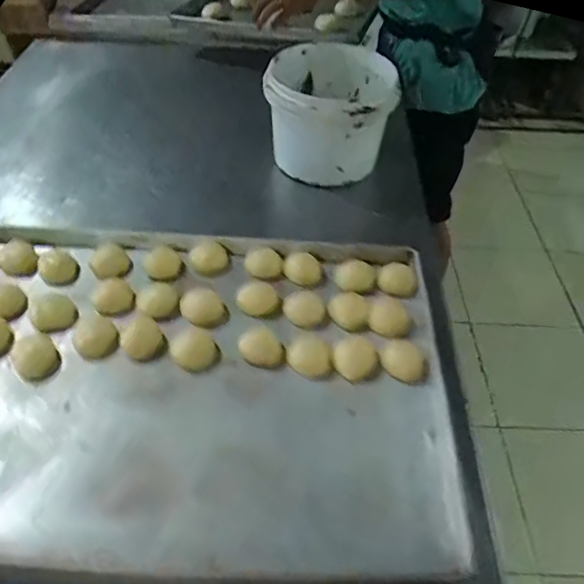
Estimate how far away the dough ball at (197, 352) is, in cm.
65.7
